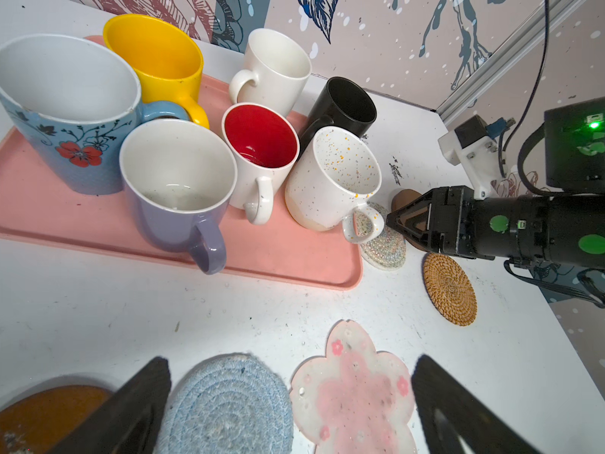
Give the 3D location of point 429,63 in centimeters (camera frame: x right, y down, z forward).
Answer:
(30.4, -36.8, 62.2)

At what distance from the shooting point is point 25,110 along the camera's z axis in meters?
0.142

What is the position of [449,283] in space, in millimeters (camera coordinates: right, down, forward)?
(229, 83, 415)

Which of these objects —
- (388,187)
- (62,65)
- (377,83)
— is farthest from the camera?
(377,83)

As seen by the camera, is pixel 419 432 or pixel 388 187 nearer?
pixel 419 432

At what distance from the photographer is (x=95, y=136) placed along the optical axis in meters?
0.166

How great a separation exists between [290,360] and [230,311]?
7.6 centimetres

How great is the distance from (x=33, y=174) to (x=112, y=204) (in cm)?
6.7

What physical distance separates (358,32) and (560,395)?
2.255 ft

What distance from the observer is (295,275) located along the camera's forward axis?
30.0 cm

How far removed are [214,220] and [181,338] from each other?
0.106m

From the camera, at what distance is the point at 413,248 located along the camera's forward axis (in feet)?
1.391

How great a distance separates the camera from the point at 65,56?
0.591 feet

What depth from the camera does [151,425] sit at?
82mm

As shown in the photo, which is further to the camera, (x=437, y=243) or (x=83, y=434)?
(x=437, y=243)

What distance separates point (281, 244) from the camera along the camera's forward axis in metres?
0.309

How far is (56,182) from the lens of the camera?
0.225 meters
